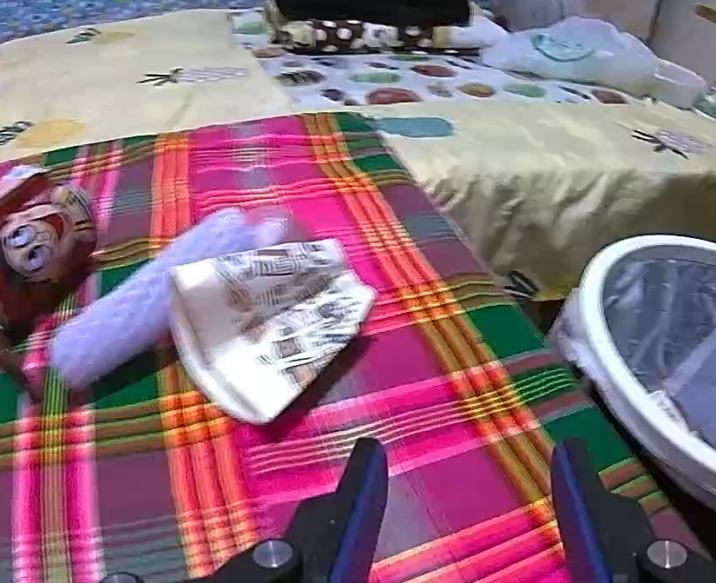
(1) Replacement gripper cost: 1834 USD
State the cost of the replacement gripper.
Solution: 1834 USD
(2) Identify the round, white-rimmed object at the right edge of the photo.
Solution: It looks like a waste bin with a plastic liner inside.
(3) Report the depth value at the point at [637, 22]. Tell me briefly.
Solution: 1.137 metres.
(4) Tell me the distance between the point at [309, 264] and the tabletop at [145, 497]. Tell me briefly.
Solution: Close to 0.124 metres.
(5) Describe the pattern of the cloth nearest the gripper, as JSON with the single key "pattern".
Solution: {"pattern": "plaid"}
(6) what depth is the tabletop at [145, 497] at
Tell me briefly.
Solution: 0.188 metres from the camera.
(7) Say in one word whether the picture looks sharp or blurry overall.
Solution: Blurry
